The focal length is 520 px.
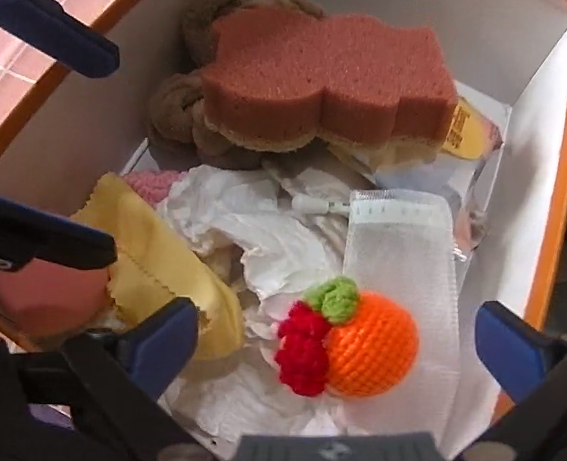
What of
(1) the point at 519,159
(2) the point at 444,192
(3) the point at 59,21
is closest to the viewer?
(3) the point at 59,21

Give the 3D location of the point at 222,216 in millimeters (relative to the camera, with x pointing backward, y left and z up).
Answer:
(-242, 28, 6)

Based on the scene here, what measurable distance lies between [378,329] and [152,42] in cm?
18.0

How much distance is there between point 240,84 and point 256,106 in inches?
0.48

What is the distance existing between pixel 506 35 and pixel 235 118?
0.637ft

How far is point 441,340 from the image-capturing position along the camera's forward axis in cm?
23.1

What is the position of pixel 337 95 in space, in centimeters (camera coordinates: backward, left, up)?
(-22.2, -2.3, 5.9)

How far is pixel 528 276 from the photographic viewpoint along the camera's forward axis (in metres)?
0.199

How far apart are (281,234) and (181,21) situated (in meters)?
0.131

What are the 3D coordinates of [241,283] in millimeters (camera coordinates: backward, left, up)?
(-235, 19, -24)

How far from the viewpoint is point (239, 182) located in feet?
0.847

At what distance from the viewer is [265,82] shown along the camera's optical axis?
0.222 m

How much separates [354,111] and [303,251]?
6.8 cm

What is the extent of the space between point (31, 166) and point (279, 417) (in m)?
0.156

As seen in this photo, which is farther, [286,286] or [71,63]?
[286,286]

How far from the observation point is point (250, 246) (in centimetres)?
23.5

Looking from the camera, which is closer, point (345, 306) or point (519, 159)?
point (345, 306)

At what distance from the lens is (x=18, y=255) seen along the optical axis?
0.448 ft

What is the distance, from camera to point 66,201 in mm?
246

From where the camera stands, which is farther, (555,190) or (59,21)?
(555,190)

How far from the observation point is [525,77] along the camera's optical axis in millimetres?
319

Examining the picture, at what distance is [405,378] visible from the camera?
226 mm

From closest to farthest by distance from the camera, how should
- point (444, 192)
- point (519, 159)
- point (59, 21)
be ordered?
point (59, 21)
point (444, 192)
point (519, 159)
